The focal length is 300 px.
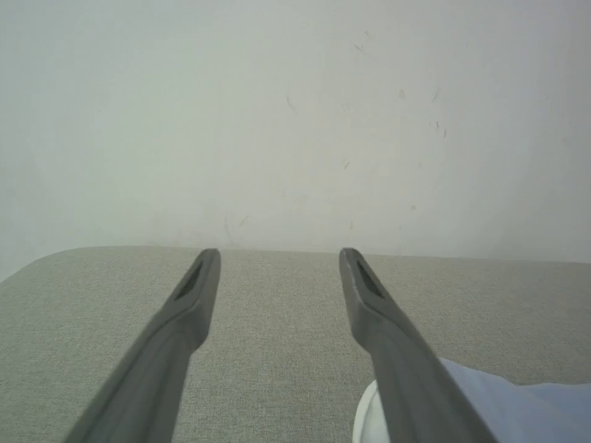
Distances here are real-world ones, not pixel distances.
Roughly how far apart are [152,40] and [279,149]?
27.5 cm

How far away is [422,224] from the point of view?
654 mm

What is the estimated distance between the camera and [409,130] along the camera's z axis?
1.846 feet

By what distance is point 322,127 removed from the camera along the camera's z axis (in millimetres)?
553

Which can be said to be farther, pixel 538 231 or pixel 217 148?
pixel 538 231

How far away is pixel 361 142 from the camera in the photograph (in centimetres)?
56.9

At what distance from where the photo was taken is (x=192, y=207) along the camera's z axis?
2.016 ft

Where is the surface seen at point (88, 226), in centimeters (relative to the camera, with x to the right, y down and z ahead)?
(-43.6, 1.1, 62.4)

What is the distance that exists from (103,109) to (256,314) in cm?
46.4

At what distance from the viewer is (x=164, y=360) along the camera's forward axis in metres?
0.066

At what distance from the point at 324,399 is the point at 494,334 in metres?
0.193

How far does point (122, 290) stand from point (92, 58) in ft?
1.291

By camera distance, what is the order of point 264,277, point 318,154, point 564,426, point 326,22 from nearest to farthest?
1. point 564,426
2. point 264,277
3. point 326,22
4. point 318,154

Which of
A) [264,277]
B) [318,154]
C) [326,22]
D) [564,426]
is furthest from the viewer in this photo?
[318,154]

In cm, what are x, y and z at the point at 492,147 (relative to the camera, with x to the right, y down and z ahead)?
(38.1, -14.3, 58.4)

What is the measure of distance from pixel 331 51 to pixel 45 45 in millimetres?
472

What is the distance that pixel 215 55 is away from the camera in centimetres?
49.0

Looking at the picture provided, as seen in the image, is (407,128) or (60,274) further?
(407,128)

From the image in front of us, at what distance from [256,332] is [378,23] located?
49.9 cm

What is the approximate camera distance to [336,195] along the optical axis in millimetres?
616

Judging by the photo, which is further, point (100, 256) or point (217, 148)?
point (217, 148)

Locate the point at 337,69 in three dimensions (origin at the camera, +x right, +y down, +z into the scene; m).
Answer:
(0.071, -0.260, 0.509)

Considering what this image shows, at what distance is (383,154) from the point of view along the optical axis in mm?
582
